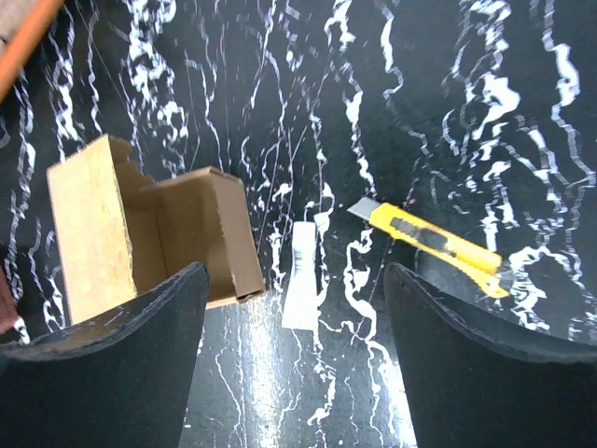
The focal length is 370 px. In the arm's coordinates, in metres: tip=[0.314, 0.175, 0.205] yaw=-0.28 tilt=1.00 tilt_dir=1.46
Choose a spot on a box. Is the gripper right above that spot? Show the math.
Box: pixel (152, 235)
Spot straight below the gripper: (353, 270)
Offset right in the image ~ -0.188 m
Offset up in the image ~ 0.034 m
Image right, in the arm's axes = (cos(yaw), sin(yaw)) = (cos(-0.28), sin(-0.28)) = (0.961, -0.276)
Image up, in the arm's axes = (-sin(yaw), cos(yaw)) = (0.276, 0.961)
Move = offset right * image right + offset up * image up = -0.188 * (0.961, -0.276) + 0.034 * (0.276, 0.961) = (-0.171, 0.085) m
Target = tip + move = (0.314, 0.175) + (-0.171, 0.085) = (0.143, 0.260) m
Length of the move = sqrt((-0.171)**2 + 0.085**2) = 0.191 m
Lined up (within 0.02 m)? 0.191 >= 0.02, so no
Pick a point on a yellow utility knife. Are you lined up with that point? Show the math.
Yellow utility knife: pixel (490, 271)
Spot straight below the gripper: (353, 270)
Offset right in the image ~ 0.114 m
Offset up in the image ~ -0.002 m
Image right, in the arm's axes = (cos(yaw), sin(yaw)) = (cos(-0.28), sin(-0.28)) = (0.961, -0.276)
Image up, in the arm's axes = (-sin(yaw), cos(yaw)) = (0.276, 0.961)
Move = offset right * image right + offset up * image up = 0.114 * (0.961, -0.276) + (-0.002) * (0.276, 0.961) = (0.109, -0.033) m
Target = tip + move = (0.314, 0.175) + (0.109, -0.033) = (0.423, 0.142) m
Length of the move = sqrt(0.109**2 + (-0.033)**2) = 0.114 m
Lined up (within 0.02 m)? 0.114 >= 0.02, so no
